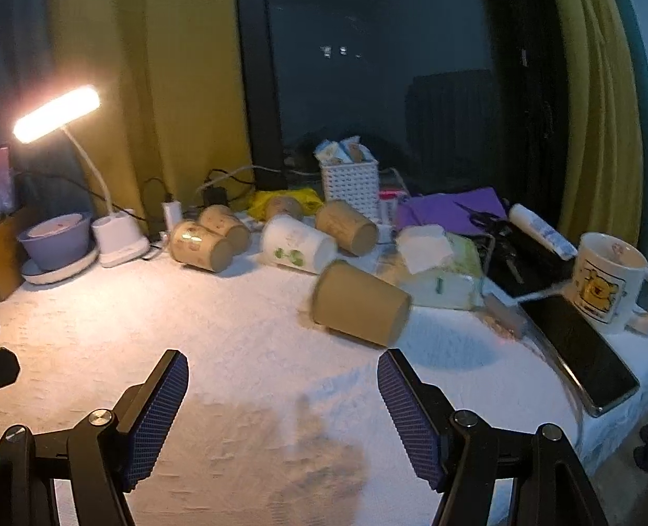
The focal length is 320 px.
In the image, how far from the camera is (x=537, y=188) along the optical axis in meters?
0.85

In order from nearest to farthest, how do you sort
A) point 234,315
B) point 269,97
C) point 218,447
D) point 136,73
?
point 218,447, point 234,315, point 136,73, point 269,97

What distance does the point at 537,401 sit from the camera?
0.21 m

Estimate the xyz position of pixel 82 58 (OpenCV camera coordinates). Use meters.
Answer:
(-0.419, -0.380, 0.367)

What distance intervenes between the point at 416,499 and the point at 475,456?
0.14m

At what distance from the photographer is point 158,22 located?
1.322 feet

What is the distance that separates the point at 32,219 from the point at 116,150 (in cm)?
27.0

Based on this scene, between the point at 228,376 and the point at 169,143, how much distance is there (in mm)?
471

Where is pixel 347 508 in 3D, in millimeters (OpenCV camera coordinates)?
(20, 151, 156)

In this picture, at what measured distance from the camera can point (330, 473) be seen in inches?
7.14

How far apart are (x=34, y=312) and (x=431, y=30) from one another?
1100 mm

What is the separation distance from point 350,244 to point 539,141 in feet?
2.65

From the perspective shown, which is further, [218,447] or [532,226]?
[532,226]

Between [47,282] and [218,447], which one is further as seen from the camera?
[47,282]

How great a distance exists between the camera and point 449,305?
33.8 centimetres

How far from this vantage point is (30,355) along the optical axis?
0.860ft

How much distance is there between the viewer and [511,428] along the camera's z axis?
19.3 cm

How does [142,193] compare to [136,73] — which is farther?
[142,193]

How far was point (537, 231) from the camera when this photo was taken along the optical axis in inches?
15.14

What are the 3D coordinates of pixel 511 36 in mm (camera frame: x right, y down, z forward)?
(630, -711, 704)

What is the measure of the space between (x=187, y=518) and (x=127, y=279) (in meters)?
0.41

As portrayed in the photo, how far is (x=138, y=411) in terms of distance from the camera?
72 millimetres

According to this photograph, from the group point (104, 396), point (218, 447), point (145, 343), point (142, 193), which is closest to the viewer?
point (218, 447)
